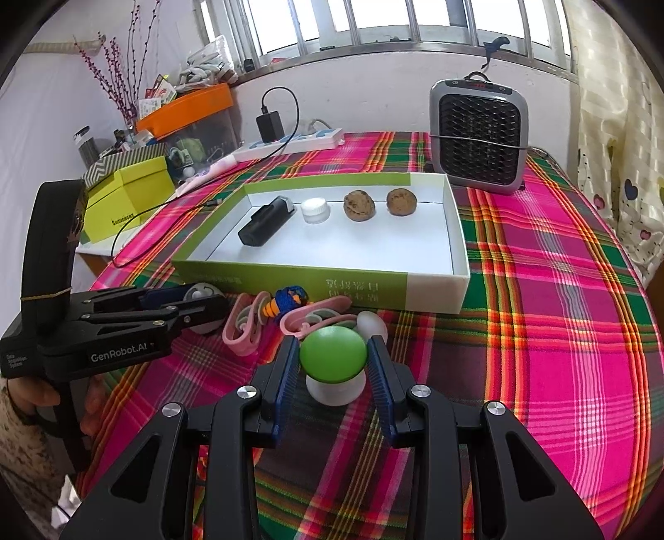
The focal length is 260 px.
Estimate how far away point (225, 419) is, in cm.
6.4
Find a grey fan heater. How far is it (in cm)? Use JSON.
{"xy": [478, 119], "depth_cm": 19.7}
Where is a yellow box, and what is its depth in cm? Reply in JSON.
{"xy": [135, 188], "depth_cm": 38.0}
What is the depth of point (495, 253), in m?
0.184
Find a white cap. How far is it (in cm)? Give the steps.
Position in the image: (314, 209)
Edges: (302, 215), (329, 206)
Size in pixels = √((329 - 302)² + (215 - 206)²) = 28 px
Physical size ≈ 2.8 cm
Distance from the camera = focal length · physical size / size in pixels = 260 · 2.8 / 28 = 26.0 cm
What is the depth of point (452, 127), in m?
0.220
